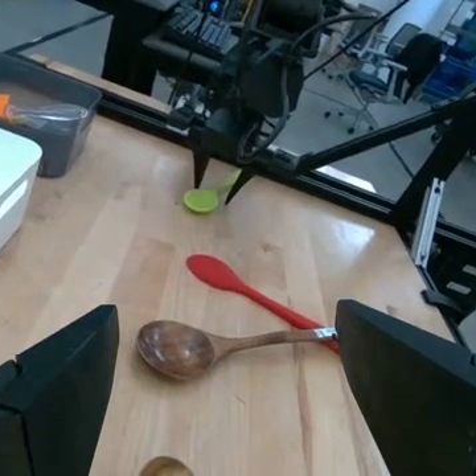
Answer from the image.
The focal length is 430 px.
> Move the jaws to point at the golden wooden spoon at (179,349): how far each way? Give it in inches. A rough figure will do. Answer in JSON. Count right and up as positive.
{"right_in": -1, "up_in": -6}
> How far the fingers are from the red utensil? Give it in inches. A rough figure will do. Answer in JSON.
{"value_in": 14}
